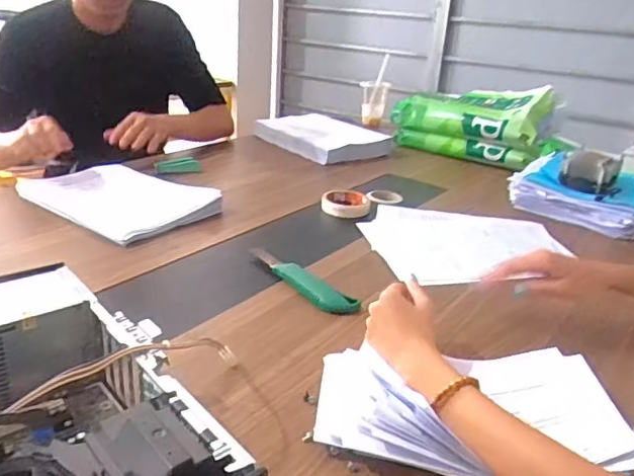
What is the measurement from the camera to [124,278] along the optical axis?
0.742 m

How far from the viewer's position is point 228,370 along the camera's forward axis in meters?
0.581

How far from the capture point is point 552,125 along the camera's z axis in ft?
5.408

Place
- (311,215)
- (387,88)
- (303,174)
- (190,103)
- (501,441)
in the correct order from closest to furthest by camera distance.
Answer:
1. (501,441)
2. (311,215)
3. (303,174)
4. (190,103)
5. (387,88)

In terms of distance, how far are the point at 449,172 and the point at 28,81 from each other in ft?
3.722

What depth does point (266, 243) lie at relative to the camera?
111.5 centimetres

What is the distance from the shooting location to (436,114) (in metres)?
1.581

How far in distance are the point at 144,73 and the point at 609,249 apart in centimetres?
119.1

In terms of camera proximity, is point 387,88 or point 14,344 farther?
point 387,88

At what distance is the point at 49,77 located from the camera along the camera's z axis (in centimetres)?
139.6

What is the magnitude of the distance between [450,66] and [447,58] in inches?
1.61

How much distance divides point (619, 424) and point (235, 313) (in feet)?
1.352

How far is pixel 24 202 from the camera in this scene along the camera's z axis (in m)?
0.977

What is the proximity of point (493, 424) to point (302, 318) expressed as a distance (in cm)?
27.6

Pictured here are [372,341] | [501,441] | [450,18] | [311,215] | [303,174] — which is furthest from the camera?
[450,18]

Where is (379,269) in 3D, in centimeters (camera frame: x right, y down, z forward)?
(9.2, 4.7, 84.1)

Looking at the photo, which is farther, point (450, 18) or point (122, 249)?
point (450, 18)

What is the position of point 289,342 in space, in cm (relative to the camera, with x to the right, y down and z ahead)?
(-3.1, 11.8, 63.7)

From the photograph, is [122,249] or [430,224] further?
[430,224]

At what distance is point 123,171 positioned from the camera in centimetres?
111.4

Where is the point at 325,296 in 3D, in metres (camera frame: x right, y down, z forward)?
(0.010, 0.073, 0.716)

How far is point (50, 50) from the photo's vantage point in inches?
54.28

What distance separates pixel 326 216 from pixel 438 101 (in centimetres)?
69.5
